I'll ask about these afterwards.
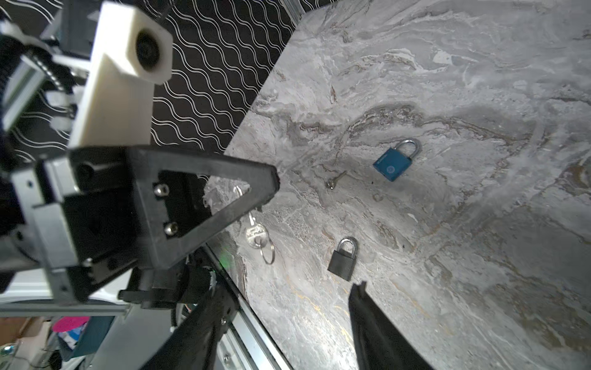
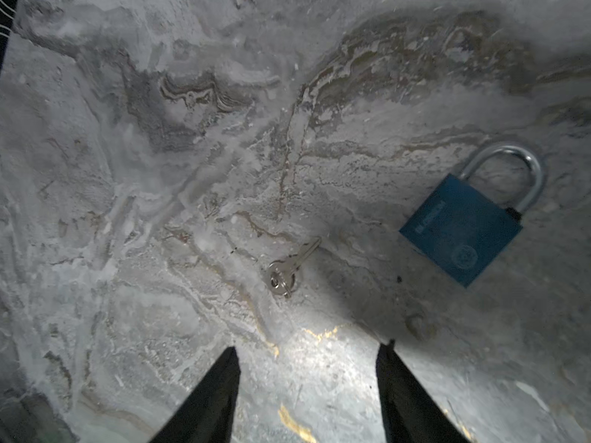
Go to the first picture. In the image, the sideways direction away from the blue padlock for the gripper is left.
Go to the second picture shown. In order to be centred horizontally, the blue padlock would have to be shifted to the left.
